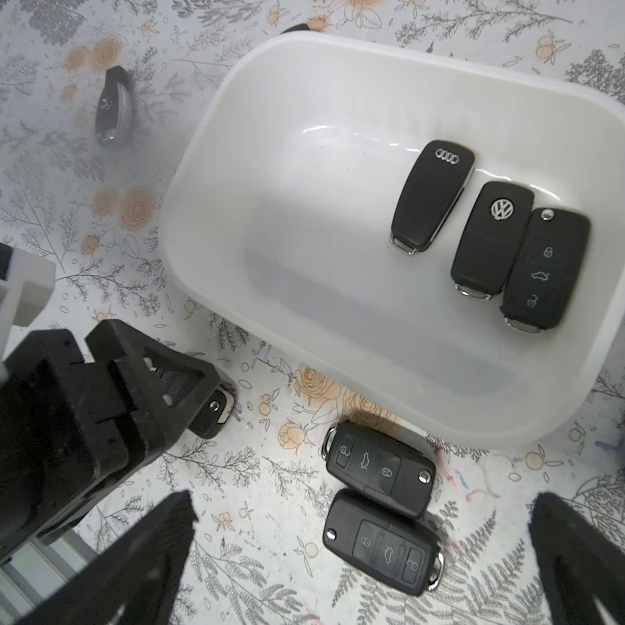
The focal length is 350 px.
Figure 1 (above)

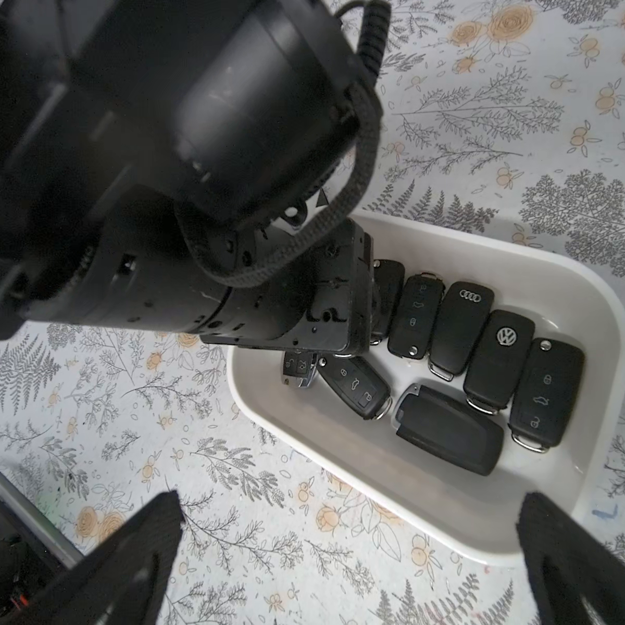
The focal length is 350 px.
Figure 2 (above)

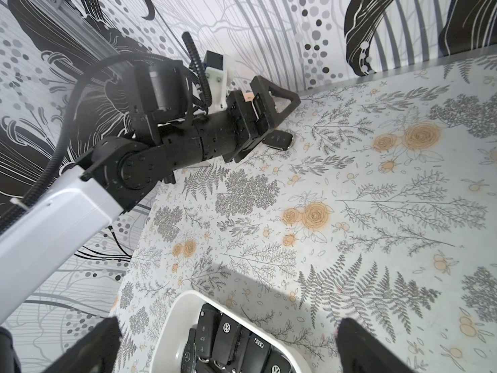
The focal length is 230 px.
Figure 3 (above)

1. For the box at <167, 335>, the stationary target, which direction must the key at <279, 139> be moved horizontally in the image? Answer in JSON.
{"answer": "left"}
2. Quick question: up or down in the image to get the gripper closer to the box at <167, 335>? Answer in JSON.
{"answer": "down"}
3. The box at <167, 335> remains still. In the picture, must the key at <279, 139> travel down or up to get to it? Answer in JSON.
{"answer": "down"}
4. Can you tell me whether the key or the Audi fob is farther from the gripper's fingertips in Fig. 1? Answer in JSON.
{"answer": "Audi fob"}
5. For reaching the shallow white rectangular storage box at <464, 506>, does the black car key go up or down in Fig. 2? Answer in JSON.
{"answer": "down"}
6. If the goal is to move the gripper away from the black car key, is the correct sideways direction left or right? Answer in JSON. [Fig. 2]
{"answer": "left"}
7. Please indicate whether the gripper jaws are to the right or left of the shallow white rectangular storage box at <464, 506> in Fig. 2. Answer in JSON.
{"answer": "left"}
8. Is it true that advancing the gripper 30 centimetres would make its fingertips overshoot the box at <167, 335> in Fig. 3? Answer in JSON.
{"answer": true}
